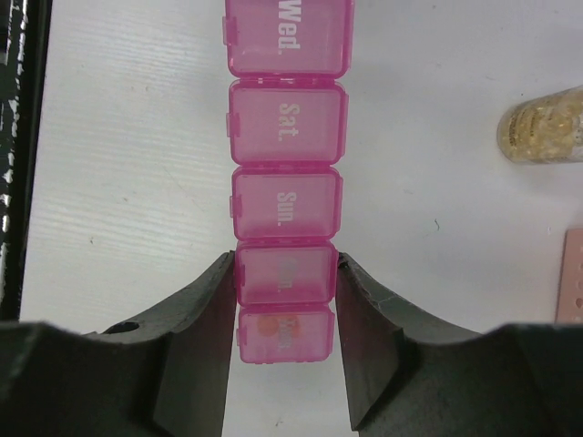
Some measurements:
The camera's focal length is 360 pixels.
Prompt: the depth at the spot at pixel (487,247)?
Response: Around 29.3cm.

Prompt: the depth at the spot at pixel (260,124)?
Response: Around 11.6cm.

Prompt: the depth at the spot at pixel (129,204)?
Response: Around 26.1cm.

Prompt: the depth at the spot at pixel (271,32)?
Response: Around 10.7cm.

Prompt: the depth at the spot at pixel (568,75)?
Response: Around 28.4cm.

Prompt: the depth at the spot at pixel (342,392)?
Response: Around 29.4cm.

